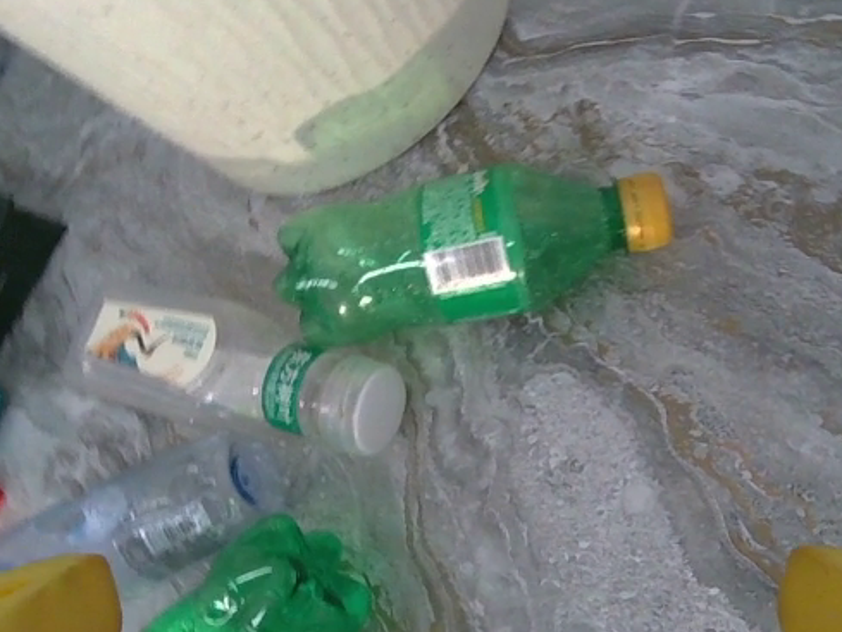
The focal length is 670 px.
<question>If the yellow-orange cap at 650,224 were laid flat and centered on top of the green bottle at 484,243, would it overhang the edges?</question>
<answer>no</answer>
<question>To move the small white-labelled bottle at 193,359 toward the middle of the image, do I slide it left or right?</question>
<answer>right</answer>
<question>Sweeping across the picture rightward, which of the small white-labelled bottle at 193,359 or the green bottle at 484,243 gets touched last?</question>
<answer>the green bottle</answer>
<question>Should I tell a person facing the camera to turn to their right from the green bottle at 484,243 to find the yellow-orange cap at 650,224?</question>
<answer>no</answer>
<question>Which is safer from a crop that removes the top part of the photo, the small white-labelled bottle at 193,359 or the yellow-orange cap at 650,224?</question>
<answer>the small white-labelled bottle</answer>
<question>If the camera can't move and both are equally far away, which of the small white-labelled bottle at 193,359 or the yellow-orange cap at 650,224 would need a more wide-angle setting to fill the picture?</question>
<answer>the small white-labelled bottle</answer>
